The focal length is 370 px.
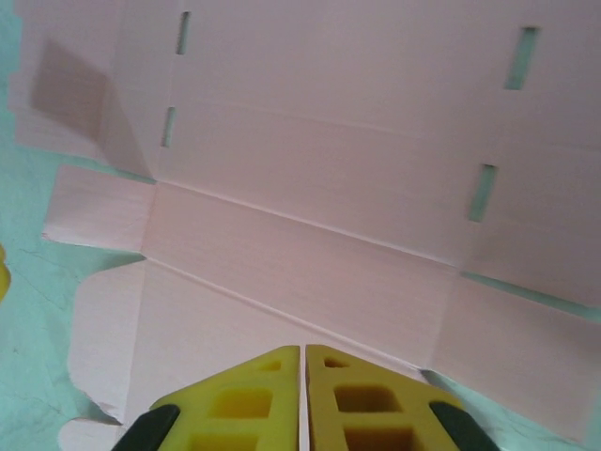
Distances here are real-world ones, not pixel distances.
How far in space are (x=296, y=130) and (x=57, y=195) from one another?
11.3 centimetres

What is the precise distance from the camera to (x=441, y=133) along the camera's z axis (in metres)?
0.133

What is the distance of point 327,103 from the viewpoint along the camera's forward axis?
150mm

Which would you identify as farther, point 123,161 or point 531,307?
point 123,161

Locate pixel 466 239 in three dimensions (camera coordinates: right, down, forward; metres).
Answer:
(0.061, 0.004, 0.131)

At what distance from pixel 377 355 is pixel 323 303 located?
30mm

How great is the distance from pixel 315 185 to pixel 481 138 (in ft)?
0.210

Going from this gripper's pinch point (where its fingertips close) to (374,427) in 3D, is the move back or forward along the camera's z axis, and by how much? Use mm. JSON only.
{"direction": "back", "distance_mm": 35}

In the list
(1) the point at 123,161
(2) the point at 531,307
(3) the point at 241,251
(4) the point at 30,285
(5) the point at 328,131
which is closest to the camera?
(2) the point at 531,307

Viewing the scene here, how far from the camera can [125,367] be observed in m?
0.206

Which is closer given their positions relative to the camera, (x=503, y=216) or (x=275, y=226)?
(x=503, y=216)

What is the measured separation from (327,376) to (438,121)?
10.1 centimetres

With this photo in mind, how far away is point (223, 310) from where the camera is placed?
0.177 m

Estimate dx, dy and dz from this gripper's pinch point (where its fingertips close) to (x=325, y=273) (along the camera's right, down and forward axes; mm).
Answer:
(11, -15, 61)

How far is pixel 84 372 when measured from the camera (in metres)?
0.221

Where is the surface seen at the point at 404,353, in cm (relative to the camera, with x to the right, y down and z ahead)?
(4.2, 4.9, 14.2)

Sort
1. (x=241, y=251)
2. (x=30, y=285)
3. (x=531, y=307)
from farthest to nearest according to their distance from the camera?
1. (x=30, y=285)
2. (x=241, y=251)
3. (x=531, y=307)

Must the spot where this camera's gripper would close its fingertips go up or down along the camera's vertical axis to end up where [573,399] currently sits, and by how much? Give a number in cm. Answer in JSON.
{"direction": "down", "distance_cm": 2.2}

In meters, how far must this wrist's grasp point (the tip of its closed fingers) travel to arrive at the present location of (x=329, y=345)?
0.065

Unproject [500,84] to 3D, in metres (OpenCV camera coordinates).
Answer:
(0.069, -0.049, 0.124)

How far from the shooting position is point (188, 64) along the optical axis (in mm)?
178

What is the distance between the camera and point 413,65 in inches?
5.34

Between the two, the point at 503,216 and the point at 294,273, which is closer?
the point at 503,216

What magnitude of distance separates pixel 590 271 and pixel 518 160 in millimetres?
42

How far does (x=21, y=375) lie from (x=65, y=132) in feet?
0.551

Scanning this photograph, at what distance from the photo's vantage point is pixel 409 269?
0.140m

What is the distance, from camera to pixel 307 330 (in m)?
0.159
